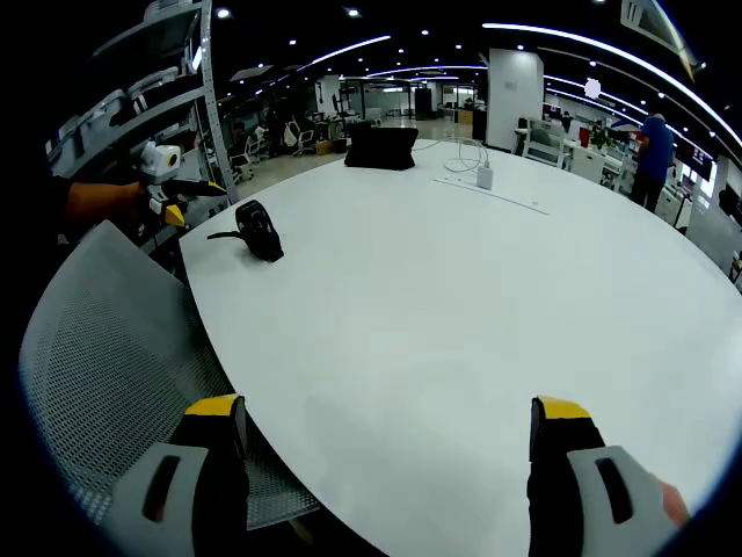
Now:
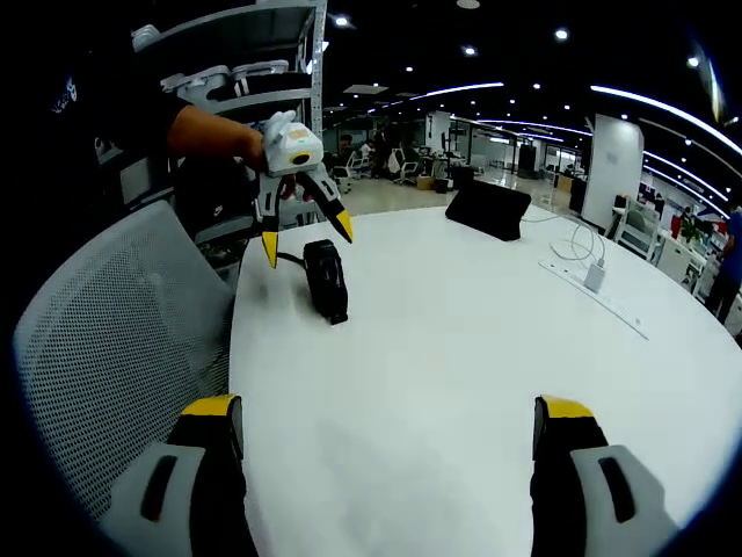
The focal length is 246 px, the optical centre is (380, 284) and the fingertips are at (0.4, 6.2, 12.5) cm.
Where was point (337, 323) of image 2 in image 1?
[276, 260]
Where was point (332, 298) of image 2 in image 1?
[267, 243]
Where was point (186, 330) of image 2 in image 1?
[157, 326]
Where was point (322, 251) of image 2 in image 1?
[250, 208]
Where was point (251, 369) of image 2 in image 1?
[219, 332]
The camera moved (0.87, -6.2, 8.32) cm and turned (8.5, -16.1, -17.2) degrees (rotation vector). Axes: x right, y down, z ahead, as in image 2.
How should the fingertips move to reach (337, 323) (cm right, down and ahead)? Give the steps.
Match in image 1: (276, 260)
Lens distortion: too large to triangulate
Estimated depth ≈ 31.2 cm
Right of the camera ≈ -5.6 cm
Down from the camera ≈ 5.0 cm
From the fingertips = (right, down, depth) - fingertips = (-5.6, 5.0, 31.2) - (0.4, 6.2, 12.5) = (-6.0, -1.2, 18.7) cm
Is that point where the fingertips would close? no
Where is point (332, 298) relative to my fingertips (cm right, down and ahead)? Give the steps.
Match in image 1: (267, 243)
Lens distortion: too large to triangulate
Estimated depth ≈ 30.1 cm
Right of the camera = (x - centre x) * depth / focal length = (332 - 380) * 30.1 / 246 = -5.9 cm
Down from the camera = (y - centre y) * depth / focal length = (298 - 284) * 30.1 / 246 = 1.7 cm
From the fingertips = (right, down, depth) - fingertips = (-5.9, 1.7, 30.1) - (0.4, 6.2, 12.5) = (-6.3, -4.5, 17.6) cm
Is that point where the fingertips would close? no
